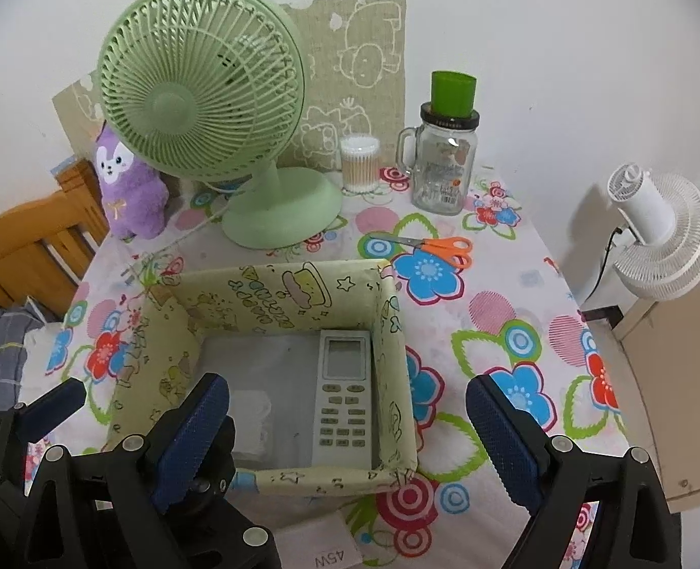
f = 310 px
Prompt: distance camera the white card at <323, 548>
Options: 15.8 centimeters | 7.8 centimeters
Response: 15.8 centimeters

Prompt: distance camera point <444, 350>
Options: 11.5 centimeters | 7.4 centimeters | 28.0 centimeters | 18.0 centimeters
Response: 28.0 centimeters

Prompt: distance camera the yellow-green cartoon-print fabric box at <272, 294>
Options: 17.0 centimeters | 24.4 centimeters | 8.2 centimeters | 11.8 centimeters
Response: 24.4 centimeters

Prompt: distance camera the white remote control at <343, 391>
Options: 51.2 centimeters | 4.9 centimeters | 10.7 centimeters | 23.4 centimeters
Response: 23.4 centimeters

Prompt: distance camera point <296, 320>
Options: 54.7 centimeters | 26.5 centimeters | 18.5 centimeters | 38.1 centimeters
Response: 26.5 centimeters

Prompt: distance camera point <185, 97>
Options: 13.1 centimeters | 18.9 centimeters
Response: 18.9 centimeters

